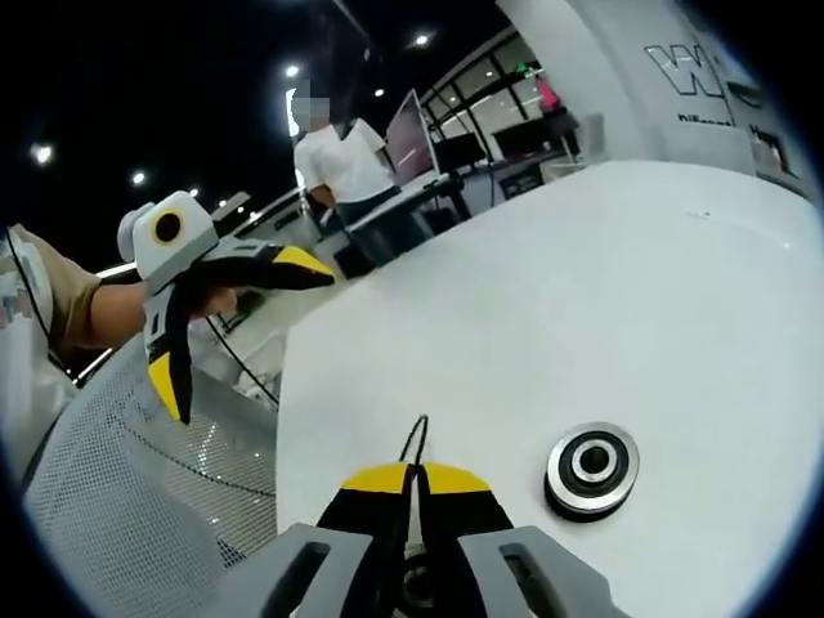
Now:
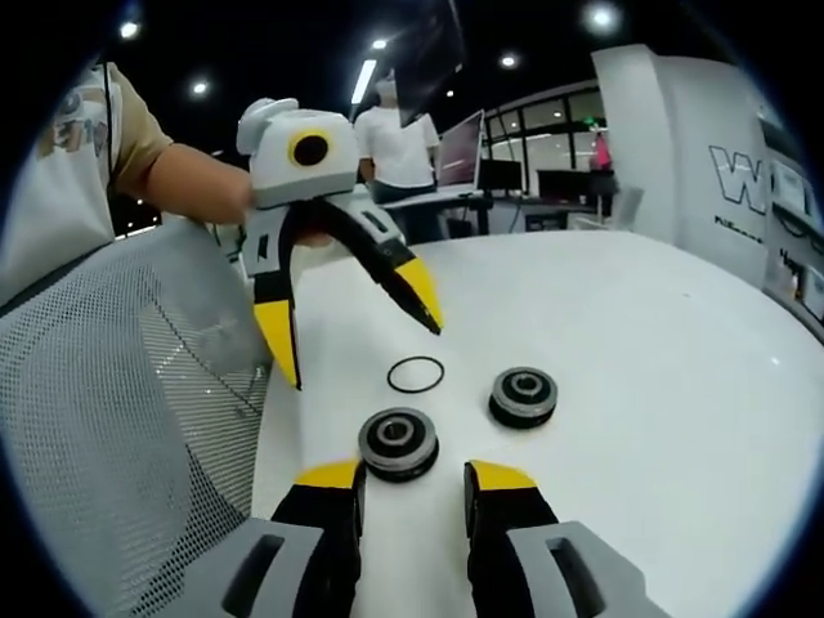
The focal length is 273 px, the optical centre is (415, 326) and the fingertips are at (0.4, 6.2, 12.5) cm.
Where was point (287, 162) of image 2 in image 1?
[157, 247]
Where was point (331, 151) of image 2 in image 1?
[183, 219]
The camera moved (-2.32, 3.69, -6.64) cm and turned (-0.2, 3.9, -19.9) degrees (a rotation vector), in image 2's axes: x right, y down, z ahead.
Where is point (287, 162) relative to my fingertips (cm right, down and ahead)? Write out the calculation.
Match in image 1: (157, 247)
Lens distortion: too large to triangulate
Depth ≈ 13.7 cm
Right of the camera ≈ -8.1 cm
Down from the camera ≈ -10.5 cm
From the fingertips = (right, down, depth) - fingertips = (-8.1, -10.5, 13.7) - (0.4, 6.2, 12.5) = (-8.5, -16.7, 1.2) cm
Would the fingertips close on that exact spot? no
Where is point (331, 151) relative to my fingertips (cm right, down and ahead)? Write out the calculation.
Match in image 1: (183, 219)
Lens distortion: too large to triangulate
Depth ≈ 14.7 cm
Right of the camera ≈ -5.5 cm
Down from the camera ≈ -11.6 cm
From the fingertips = (right, down, depth) - fingertips = (-5.5, -11.6, 14.7) - (0.4, 6.2, 12.5) = (-5.9, -17.8, 2.2) cm
Would the fingertips close on that exact spot? no
